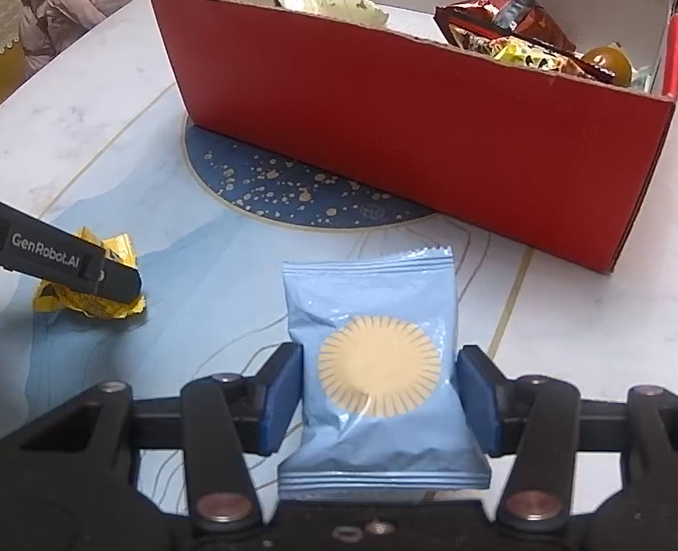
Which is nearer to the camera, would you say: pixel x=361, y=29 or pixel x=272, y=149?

Pixel x=361, y=29

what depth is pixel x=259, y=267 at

Roughly 26.6 centimetres

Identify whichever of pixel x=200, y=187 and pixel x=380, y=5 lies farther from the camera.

Pixel x=380, y=5

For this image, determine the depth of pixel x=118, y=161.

Roughly 33.2 centimetres

